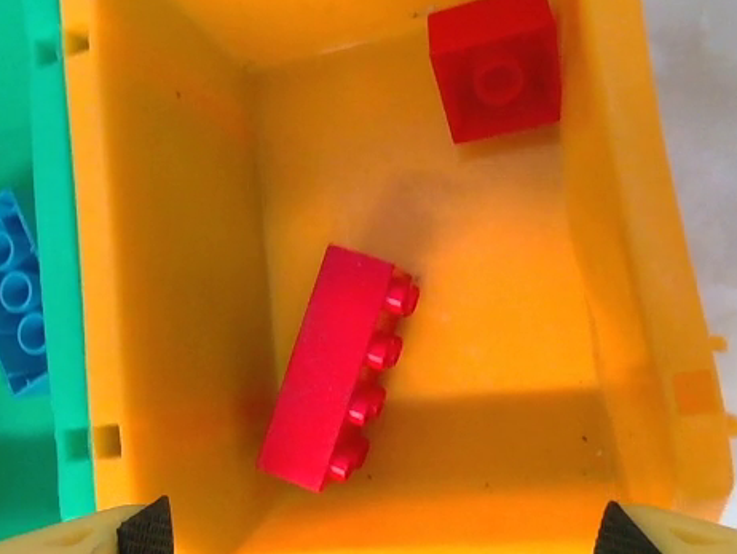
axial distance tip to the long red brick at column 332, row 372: 7 cm
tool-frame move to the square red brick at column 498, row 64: 3 cm right, 6 cm up and 11 cm forward
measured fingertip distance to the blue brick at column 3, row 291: 17 cm
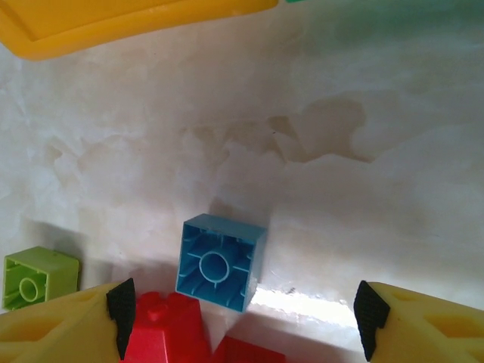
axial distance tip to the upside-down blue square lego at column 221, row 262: 3 cm
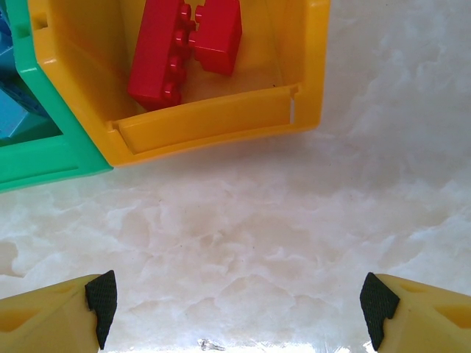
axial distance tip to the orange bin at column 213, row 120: 8 cm
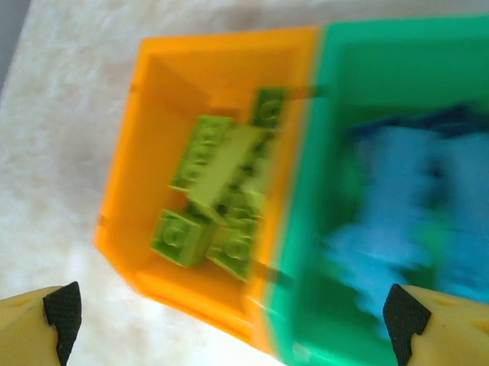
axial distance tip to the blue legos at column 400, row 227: 5 cm
